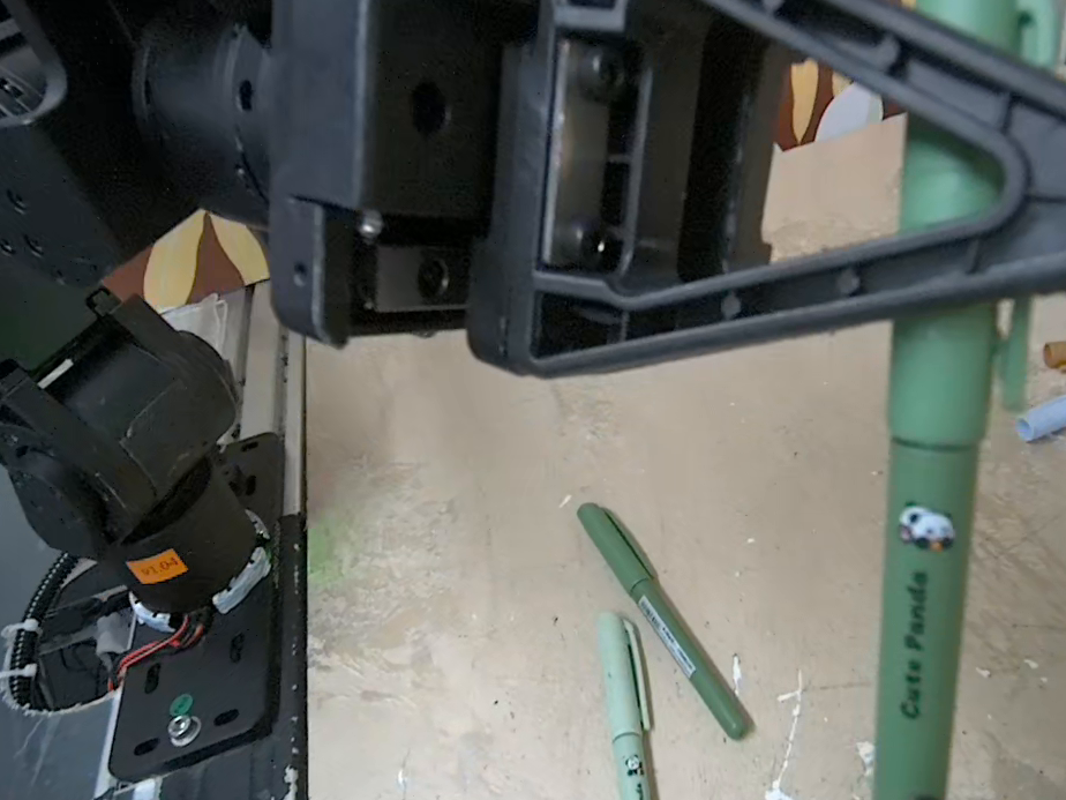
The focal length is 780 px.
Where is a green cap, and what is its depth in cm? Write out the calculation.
Pixel: (616, 636)
Edges: (615, 615), (631, 733)
Span in the image = √((631 - 615)² + (733 - 615)²) = 119 px
Real span ≈ 4.9 cm
Depth = focal length × real span / span in the image = 780 × 4.9 / 119 = 32.1 cm
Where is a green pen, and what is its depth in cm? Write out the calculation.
Pixel: (632, 569)
Edges: (589, 503), (740, 738)
Span in the image = √((740 - 589)² + (738 - 503)²) = 279 px
Real span ≈ 13.2 cm
Depth = focal length × real span / span in the image = 780 × 13.2 / 279 = 36.9 cm
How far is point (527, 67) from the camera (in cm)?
10.8
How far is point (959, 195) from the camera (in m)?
0.095
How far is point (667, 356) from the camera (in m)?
0.110
